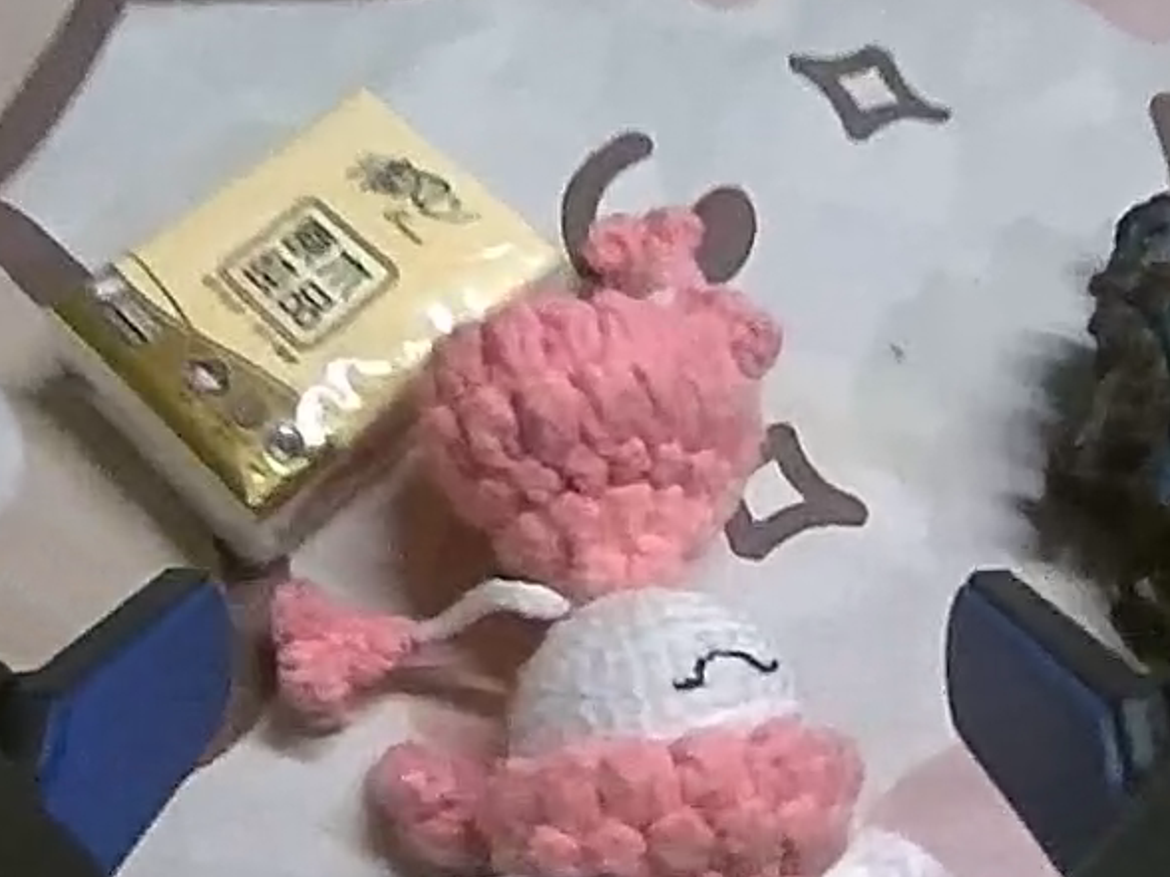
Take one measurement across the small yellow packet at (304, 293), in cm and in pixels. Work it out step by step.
True size ≈ 7.4 cm
Opposite edges: (148, 457), (440, 153)
Apparent size = sqrt((440 - 148)^2 + (457 - 153)^2) = 422 px
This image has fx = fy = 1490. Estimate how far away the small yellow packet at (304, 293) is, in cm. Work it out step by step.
Distance = focal length * true size / apparent size = 1490 * 7.4 / 422 = 26.1 cm
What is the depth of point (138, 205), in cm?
28.1
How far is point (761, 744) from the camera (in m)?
0.191
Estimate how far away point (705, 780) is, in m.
0.186
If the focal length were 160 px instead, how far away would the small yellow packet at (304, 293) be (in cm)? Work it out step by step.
Distance = focal length * true size / apparent size = 160 * 7.4 / 422 = 2.8 cm
